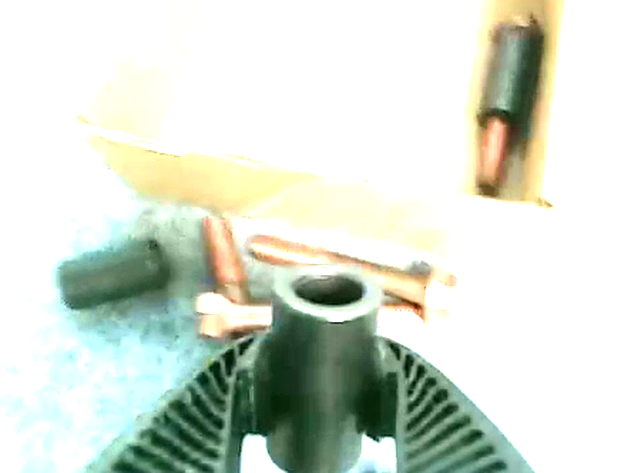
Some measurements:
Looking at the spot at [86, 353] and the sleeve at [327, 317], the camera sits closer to the sleeve at [327, 317].
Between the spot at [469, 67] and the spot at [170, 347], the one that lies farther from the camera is the spot at [469, 67].
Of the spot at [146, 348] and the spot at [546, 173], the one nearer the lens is the spot at [546, 173].
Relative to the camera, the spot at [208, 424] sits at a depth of 9.9 centimetres.
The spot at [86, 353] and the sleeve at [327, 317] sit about 15.6 centimetres from each other.
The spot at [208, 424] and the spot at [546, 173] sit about 13.1 centimetres from each other.
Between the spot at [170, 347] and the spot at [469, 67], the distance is 16.4 centimetres.
